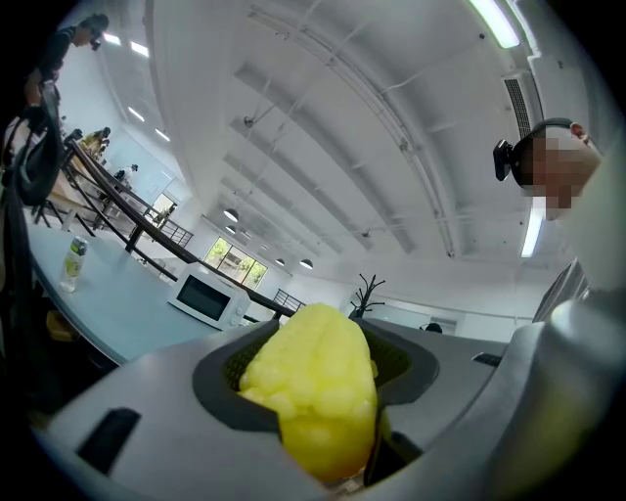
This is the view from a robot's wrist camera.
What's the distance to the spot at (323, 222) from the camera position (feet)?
16.8 feet

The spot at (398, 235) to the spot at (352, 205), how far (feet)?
4.6 feet

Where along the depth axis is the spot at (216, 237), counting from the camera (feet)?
22.4 feet

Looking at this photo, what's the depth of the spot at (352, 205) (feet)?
12.2 feet

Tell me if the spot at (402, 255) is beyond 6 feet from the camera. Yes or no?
yes

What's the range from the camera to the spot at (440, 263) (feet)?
10.6 feet

